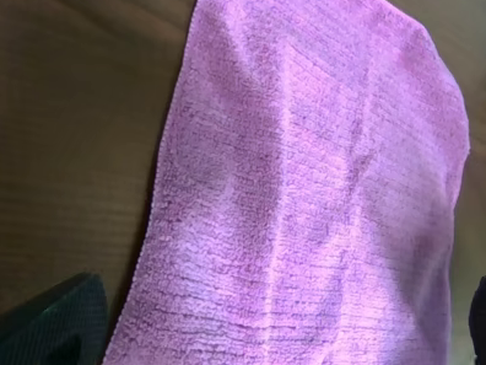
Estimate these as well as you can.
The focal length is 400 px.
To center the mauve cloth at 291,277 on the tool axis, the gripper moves 4 mm right and 105 mm down.
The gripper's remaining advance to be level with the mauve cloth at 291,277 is 118 mm.
